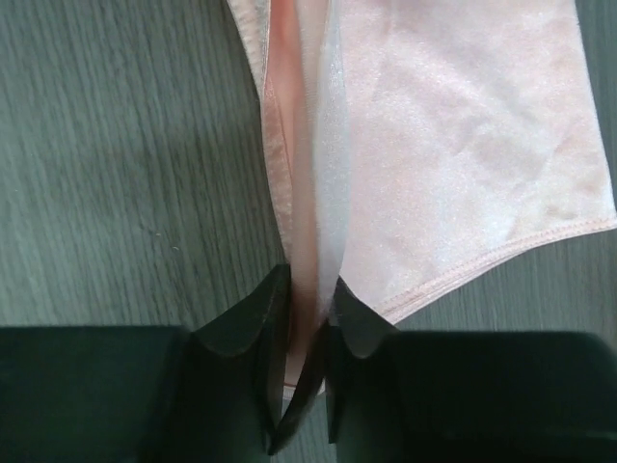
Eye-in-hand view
The spot at <474, 94> has a depth from the camera of 8 inches.
The spot at <486, 15> appears at a camera distance of 8 inches.
From the viewpoint of this photo, the spot at <265, 313> is 4 inches away.
